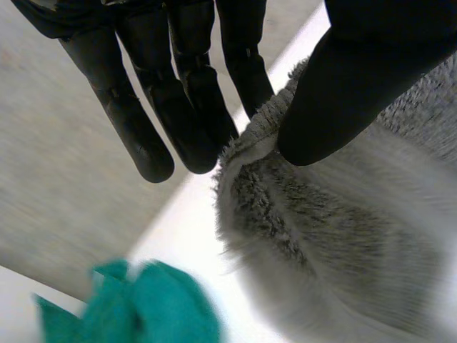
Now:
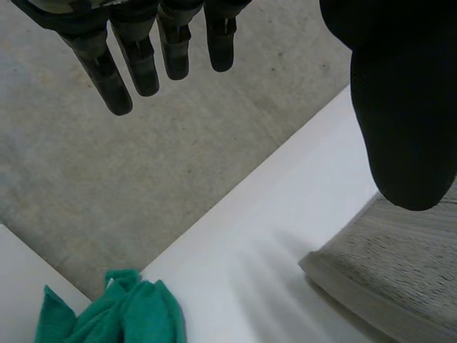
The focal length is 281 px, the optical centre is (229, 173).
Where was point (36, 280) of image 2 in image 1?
[14, 294]
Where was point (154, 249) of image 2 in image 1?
[134, 233]
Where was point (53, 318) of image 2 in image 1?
[55, 323]
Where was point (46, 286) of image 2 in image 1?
[37, 296]
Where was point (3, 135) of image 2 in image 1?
out of view
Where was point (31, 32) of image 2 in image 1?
out of view
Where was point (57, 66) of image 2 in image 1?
out of view
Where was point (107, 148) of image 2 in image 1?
[60, 138]
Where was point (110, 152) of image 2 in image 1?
[64, 142]
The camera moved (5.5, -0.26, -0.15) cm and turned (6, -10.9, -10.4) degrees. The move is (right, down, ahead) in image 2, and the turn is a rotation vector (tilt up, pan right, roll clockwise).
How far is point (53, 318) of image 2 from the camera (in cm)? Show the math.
Same point in image 1: (55, 323)
Lens distortion: small
Without the rotation = (55, 323) rotated by (-6, 10.9, 10.4) degrees = (90, 317)
Disparity in x = 90 − 53 = 37 px
Pixels from centre = 90 − 229 = -139 px
Depth = (focal length × move right − pixels from centre × move ahead) ÷ disparity = (281 × 5.5 − (-139) × (-0.15)) ÷ 37 = (1545.5 − 20.85) ÷ 37 = 1524.65 ÷ 37 = 41.2 cm
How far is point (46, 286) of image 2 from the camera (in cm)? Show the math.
Same point in image 1: (37, 296)
Lens distortion: small
Without the rotation = (37, 296) rotated by (-6, 10.9, 10.4) degrees = (81, 286)
Disparity in x = 81 − 46 = 35 px
Pixels from centre = 81 − 229 = -148 px
Depth = (focal length × move right − pixels from centre × move ahead) ÷ disparity = (281 × 5.5 − (-148) × (-0.15)) ÷ 35 = (1545.5 − 22.2) ÷ 35 = 1523.3 ÷ 35 = 43.5 cm
